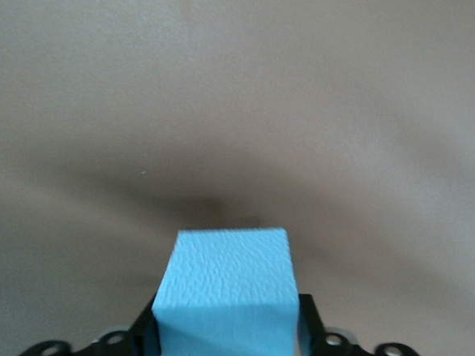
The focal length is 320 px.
from the fingertips, is the blue block at column 224, row 303 under 8 cm away
(A) No
(B) Yes
B
